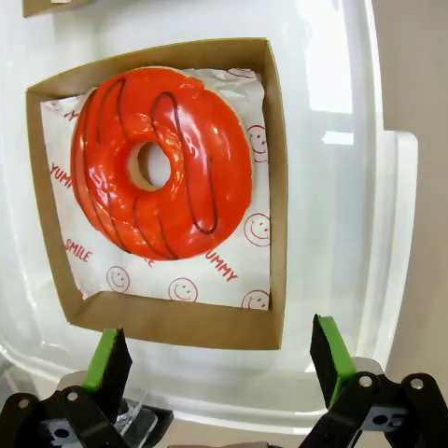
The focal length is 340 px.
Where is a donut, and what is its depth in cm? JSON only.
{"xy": [161, 106], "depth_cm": 13.2}
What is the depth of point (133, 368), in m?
0.23
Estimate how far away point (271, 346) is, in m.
0.16
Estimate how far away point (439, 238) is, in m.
0.15
